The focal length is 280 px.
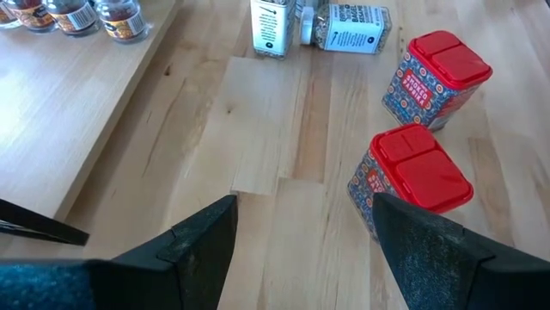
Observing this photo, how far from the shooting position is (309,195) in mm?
267

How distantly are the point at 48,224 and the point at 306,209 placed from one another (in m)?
0.20

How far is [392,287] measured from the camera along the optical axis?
228 millimetres

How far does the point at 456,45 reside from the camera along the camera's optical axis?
251 millimetres

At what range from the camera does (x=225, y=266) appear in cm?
9.1

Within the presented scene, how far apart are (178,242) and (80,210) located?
0.25 meters

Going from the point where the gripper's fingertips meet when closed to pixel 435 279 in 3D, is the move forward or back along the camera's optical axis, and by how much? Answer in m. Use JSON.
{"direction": "back", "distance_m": 0.040}

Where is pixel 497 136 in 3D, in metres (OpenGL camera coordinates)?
(0.242, 0.023, -0.302)

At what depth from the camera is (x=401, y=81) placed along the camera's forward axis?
0.939 feet

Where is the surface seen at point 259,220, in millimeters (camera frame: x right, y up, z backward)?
(-15, -57, -254)

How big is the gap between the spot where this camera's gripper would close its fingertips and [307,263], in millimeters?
146

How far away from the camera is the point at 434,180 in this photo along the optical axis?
0.606 feet

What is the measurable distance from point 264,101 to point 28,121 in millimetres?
224

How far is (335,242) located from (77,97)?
10.86 inches

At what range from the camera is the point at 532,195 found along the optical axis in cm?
26.9

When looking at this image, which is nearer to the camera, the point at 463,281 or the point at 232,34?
the point at 463,281

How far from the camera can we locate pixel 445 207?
178 mm

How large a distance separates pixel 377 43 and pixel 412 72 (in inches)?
4.03

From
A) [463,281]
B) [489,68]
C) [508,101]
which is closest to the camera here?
[463,281]

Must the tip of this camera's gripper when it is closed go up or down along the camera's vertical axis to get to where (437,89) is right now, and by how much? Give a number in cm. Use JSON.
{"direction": "up", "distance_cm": 7.9}

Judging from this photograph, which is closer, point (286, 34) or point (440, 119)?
point (440, 119)

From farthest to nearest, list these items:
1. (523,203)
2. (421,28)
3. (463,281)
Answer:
(421,28) → (523,203) → (463,281)

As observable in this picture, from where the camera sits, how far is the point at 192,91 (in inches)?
12.94

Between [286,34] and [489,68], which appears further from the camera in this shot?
[286,34]

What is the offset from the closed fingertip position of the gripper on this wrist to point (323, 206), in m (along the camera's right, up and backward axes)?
(0.034, -0.026, -0.152)

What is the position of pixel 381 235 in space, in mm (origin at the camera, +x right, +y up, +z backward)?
(37, -27, -98)

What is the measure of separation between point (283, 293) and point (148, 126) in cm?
21.9
